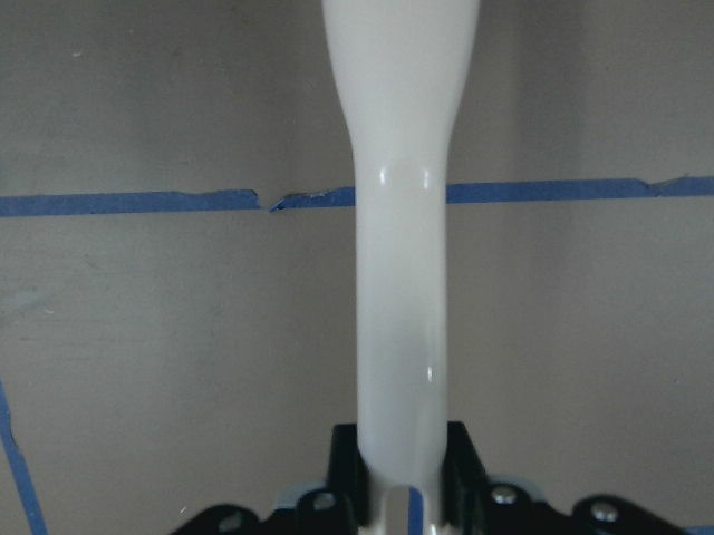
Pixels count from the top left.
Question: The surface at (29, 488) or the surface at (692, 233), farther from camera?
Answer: the surface at (29, 488)

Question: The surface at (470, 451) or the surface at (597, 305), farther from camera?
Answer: the surface at (597, 305)

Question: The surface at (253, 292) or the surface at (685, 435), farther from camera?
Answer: the surface at (685, 435)

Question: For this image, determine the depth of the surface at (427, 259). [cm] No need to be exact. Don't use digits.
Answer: thirteen centimetres

